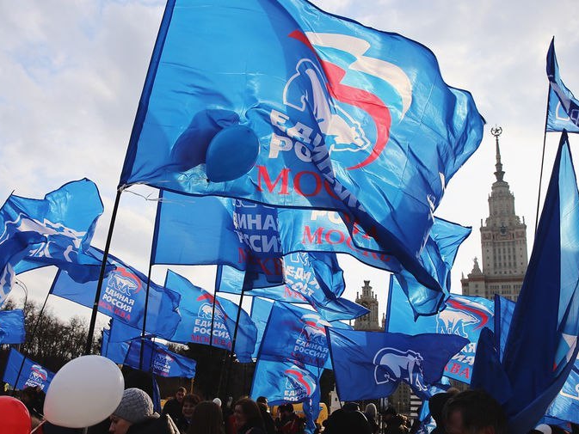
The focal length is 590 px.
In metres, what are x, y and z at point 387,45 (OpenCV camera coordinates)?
(1.10, -1.93, 6.62)

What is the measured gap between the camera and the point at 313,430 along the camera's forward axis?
15.2 meters

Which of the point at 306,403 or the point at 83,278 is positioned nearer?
the point at 83,278

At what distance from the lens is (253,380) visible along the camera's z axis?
1346 cm

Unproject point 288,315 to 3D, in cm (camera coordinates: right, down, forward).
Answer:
(-2, 224, 1351)

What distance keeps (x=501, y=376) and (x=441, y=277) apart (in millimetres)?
4569

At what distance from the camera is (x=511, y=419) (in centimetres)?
327

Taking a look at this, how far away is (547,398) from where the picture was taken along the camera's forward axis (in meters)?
3.28

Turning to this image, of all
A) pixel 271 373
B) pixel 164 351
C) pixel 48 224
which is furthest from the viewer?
pixel 164 351

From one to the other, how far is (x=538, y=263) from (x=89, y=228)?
8524 mm

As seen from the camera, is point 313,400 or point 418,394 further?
point 313,400

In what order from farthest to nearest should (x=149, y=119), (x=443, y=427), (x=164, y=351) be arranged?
(x=164, y=351), (x=149, y=119), (x=443, y=427)

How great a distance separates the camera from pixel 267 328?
1327 centimetres

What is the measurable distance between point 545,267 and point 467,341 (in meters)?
7.28

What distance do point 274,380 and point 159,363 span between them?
3.94m

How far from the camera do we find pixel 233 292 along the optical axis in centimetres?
1133

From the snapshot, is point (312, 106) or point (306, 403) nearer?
point (312, 106)

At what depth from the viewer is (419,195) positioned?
6.41m

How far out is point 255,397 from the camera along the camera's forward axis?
1340cm

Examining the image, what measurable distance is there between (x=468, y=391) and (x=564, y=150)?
232 cm

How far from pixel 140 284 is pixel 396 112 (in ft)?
26.5

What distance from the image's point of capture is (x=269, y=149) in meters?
5.93

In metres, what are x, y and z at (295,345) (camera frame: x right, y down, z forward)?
(0.14, 2.90, 13.49)
